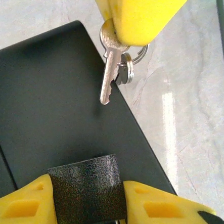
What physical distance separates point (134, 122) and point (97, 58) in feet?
0.137

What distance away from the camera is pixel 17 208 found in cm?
6.5

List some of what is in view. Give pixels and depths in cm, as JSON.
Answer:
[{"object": "padlock", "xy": [86, 188], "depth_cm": 8.1}, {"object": "black box", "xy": [43, 110], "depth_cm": 10.1}]

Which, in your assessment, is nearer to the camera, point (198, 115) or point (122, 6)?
point (122, 6)

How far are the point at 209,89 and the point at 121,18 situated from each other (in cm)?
27.4

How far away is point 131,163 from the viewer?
101mm

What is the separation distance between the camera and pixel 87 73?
0.363ft

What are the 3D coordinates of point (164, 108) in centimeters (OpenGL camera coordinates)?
(7.6, 0.5, -29.9)

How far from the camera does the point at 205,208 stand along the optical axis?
0.068m

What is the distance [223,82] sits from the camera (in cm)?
32.1

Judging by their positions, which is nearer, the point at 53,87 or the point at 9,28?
the point at 53,87

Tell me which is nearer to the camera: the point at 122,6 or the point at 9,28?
the point at 122,6

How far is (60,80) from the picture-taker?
107mm

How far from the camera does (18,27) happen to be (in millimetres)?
299

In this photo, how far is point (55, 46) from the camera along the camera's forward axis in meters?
0.112

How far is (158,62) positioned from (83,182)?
269mm

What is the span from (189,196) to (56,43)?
0.261 meters

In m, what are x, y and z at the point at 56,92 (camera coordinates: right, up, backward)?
(-0.030, 0.010, -0.105)
